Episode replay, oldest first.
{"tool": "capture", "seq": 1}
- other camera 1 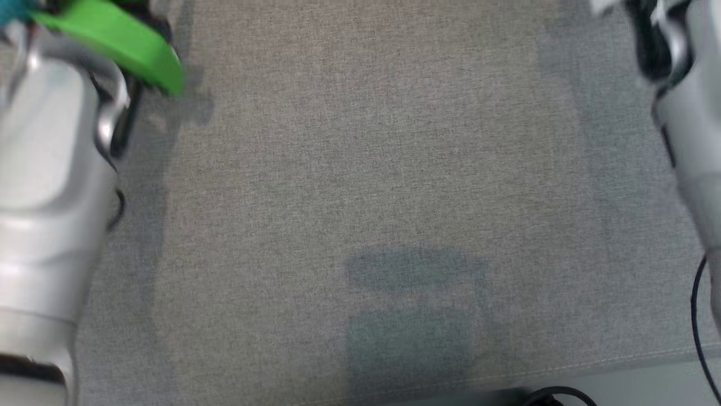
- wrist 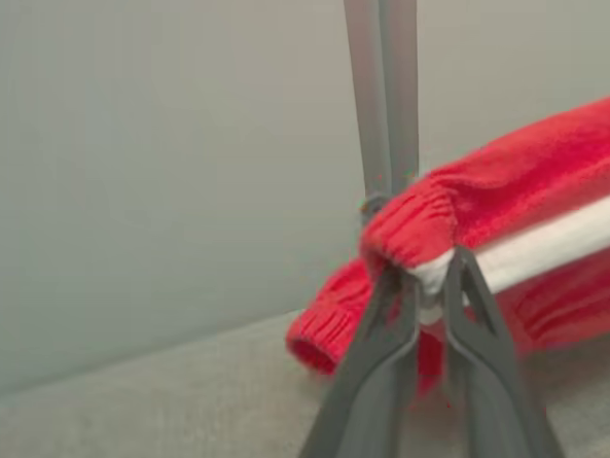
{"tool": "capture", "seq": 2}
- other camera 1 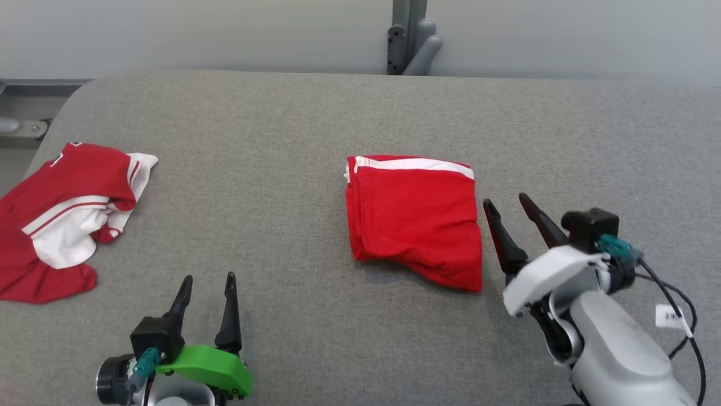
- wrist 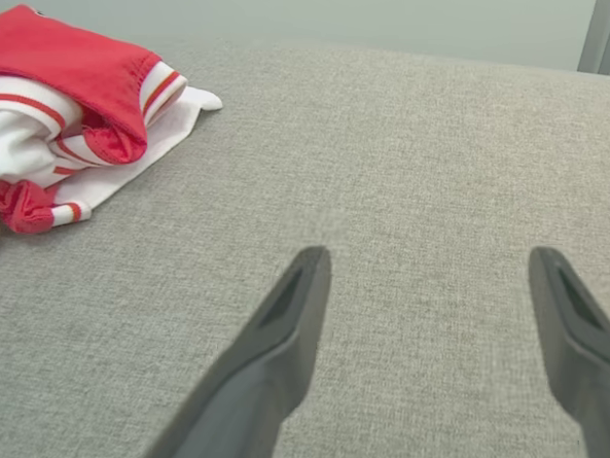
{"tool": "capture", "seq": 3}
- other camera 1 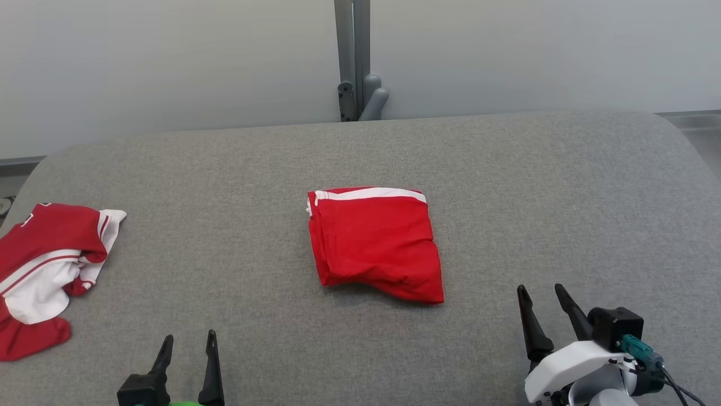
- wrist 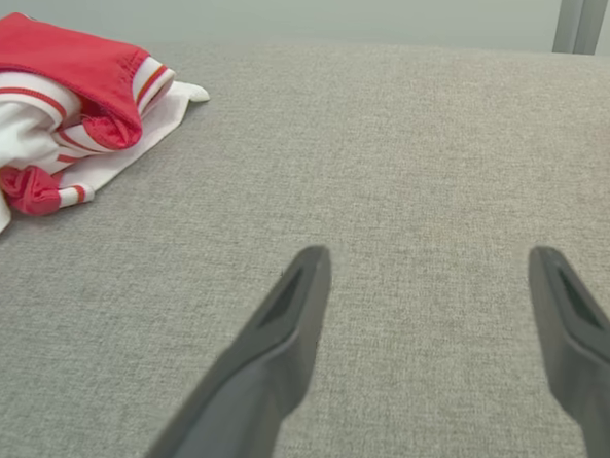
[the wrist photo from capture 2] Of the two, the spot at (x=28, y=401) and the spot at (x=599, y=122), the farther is the spot at (x=599, y=122).
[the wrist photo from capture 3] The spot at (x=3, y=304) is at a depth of 23.5 centimetres.
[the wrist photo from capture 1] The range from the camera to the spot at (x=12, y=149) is 42.3 centimetres.
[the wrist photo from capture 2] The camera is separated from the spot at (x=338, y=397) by 17.6 centimetres.
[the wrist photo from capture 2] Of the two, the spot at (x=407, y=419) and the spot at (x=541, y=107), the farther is the spot at (x=541, y=107).
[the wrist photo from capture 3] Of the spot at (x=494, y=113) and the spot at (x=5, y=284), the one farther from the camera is the spot at (x=494, y=113).
